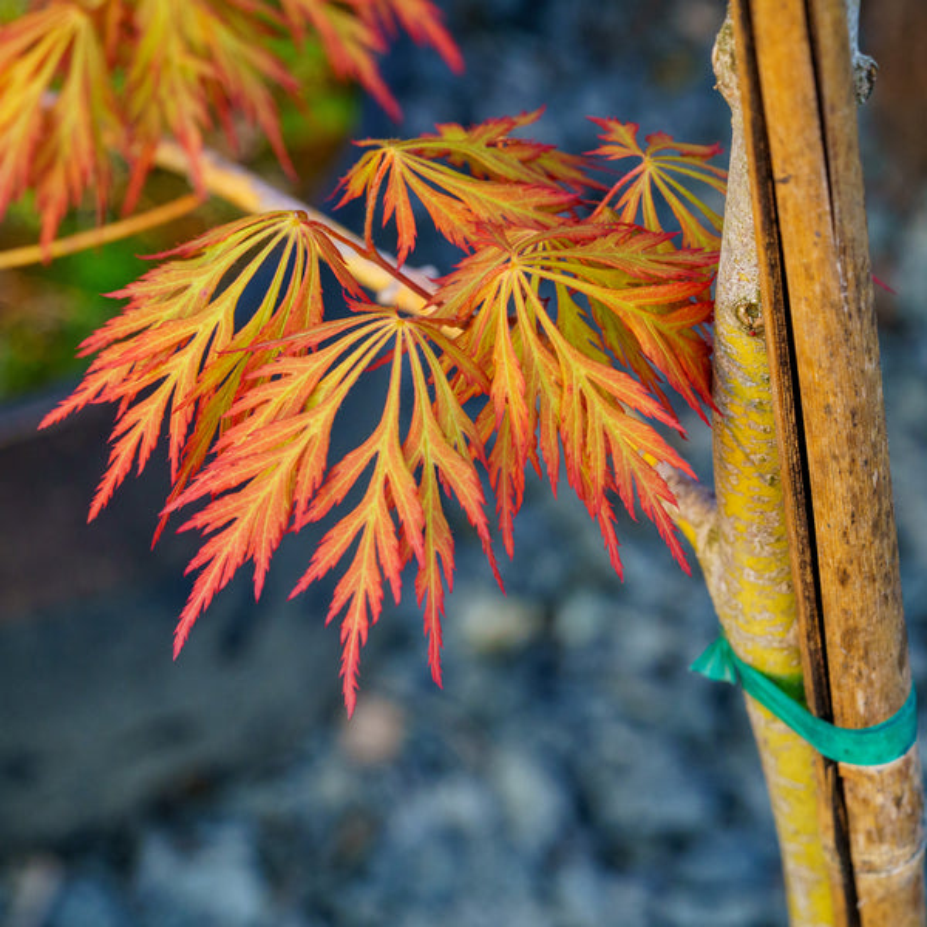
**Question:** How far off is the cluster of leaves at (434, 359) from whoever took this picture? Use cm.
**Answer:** ~25.3 cm

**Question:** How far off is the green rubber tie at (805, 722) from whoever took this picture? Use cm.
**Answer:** ~27.5 cm

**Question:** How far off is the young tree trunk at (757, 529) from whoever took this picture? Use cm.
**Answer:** ~26.6 cm

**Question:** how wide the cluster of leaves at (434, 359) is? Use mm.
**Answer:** ~115 mm

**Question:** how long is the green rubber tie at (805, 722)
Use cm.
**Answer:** ~4.2 cm

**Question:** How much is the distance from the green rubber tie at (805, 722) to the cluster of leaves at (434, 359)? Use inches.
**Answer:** ~3.8 in

